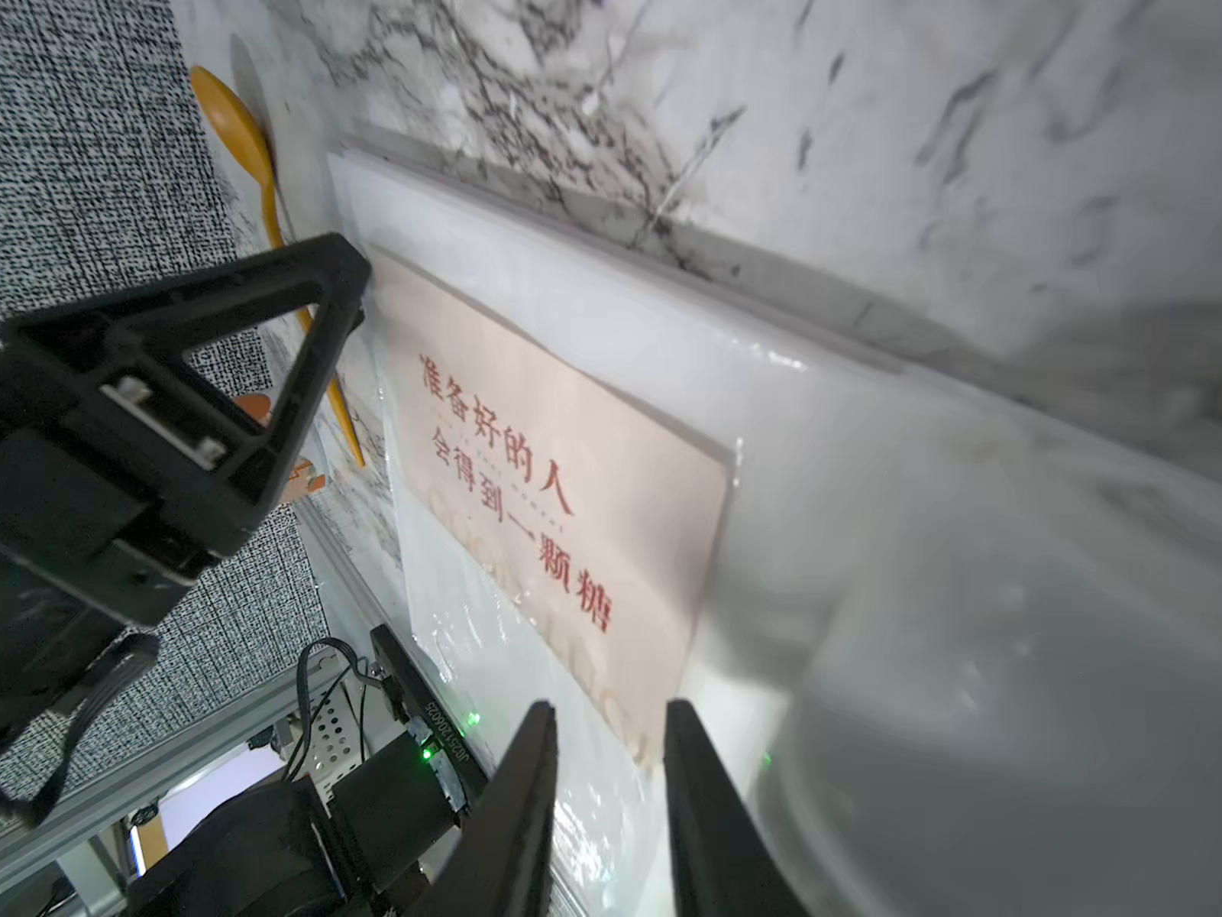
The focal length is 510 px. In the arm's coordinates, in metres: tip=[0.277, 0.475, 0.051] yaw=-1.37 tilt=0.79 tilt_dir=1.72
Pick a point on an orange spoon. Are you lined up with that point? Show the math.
Orange spoon: pixel (240, 135)
Spot straight below the gripper: (700, 657)
Gap right in the image ≈ -0.253 m
Gap up in the image ≈ 0.108 m
Image right, in the arm's axes = (cos(yaw), sin(yaw)) = (cos(-1.37), sin(-1.37)) = (0.199, -0.980)
Image up, in the arm's axes = (-sin(yaw), cos(yaw)) = (0.980, 0.199)
Move = gap right · image right + gap up · image up = -0.253 · (0.199, -0.980) + 0.108 · (0.980, 0.199) = (0.055, 0.269) m
Goal = tip + move = (0.277, 0.475) + (0.055, 0.269) = (0.332, 0.744) m
Length of the move = √(0.055² + 0.269²) = 0.275 m
Lined up (within 0.02 m)? 0.275 ≥ 0.02, so no
